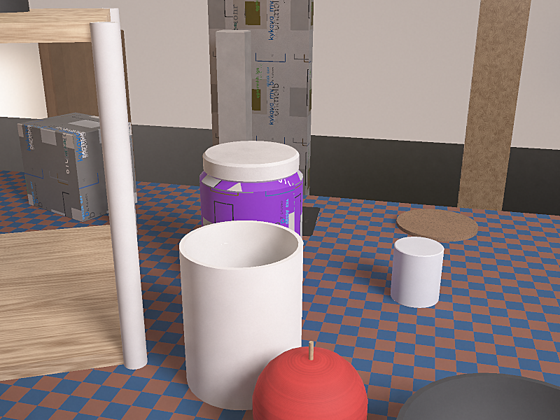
(1) camera to the cylinder near (416, 271) distance pls
Give it in centimeters.
Solution: 47.2 centimetres
(2) the mug near (239, 306) vs the box near (66, 165), which is further away
Solution: the box
(3) Tell me the distance from the camera to the point at (458, 369). Give it in centimeters.
Solution: 40.6 centimetres
(4) From this vantage point, how far off is the coaster near (437, 225)? Give it in centimeters.
Solution: 64.2 centimetres
(5) Compute the depth of the point at (482, 173) in camera coordinates. Give it in centimeters.
Solution: 232.0 centimetres
